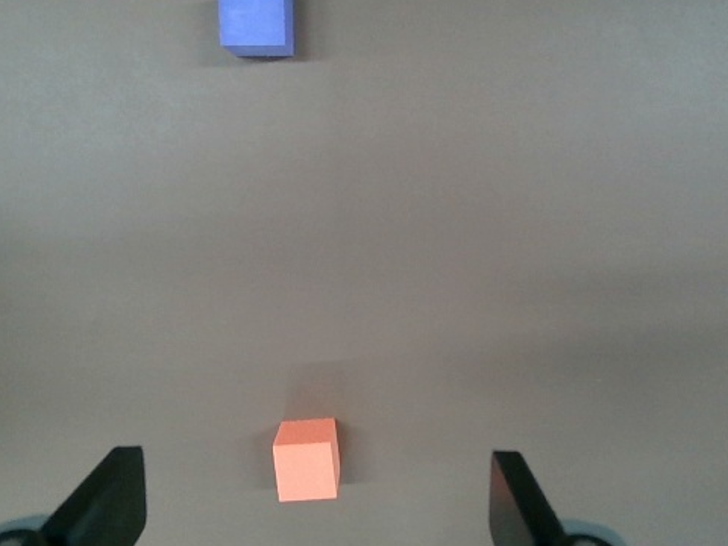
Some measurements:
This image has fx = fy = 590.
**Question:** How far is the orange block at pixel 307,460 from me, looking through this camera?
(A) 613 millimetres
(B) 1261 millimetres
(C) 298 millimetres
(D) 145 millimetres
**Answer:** A

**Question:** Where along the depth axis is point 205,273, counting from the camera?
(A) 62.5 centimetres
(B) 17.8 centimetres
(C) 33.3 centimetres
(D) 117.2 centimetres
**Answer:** A

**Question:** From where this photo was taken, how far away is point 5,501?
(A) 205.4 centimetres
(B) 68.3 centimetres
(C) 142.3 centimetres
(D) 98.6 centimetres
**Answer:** B

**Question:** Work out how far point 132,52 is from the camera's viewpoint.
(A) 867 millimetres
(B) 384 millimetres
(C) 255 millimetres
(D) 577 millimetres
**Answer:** D

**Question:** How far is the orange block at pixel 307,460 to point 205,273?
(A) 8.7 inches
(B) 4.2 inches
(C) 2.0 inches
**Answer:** A

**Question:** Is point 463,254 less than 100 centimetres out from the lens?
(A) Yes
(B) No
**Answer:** A

